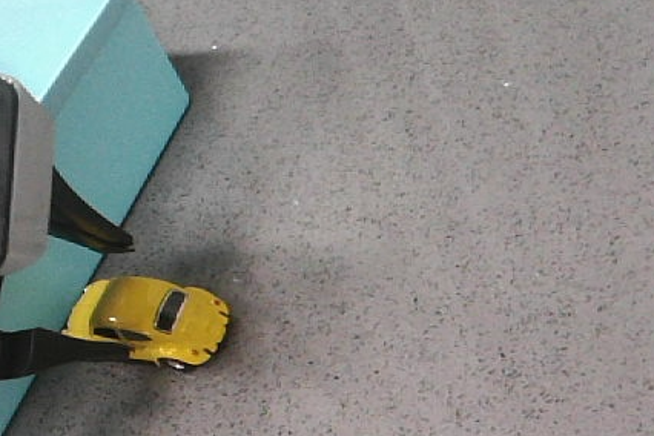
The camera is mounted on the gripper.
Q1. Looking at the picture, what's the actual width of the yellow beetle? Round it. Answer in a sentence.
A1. That'd be about 0.05 m.

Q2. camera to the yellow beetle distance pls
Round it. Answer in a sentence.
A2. It's roughly 0.41 m from the lens.

